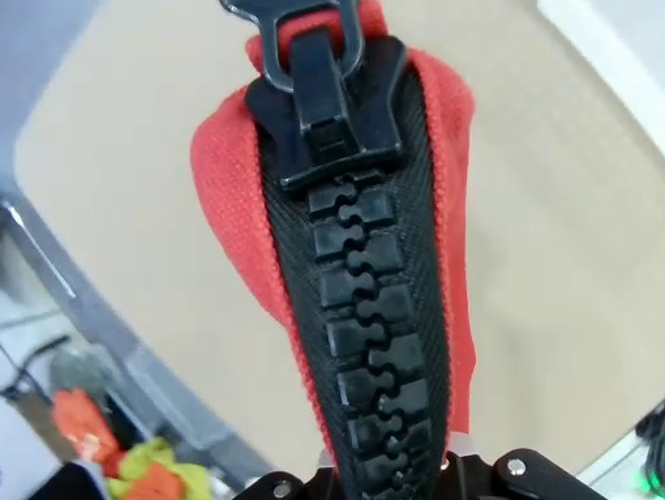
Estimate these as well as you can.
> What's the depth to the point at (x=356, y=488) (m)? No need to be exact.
Estimated at 0.08 m.
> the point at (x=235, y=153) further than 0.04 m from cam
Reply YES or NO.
YES
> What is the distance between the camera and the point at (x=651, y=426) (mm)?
That's 432 mm.
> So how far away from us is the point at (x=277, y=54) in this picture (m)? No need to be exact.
Approximately 0.09 m.
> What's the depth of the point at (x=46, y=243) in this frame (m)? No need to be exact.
That's 1.46 m.
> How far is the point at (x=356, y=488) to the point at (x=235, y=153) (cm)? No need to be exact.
roughly 7 cm
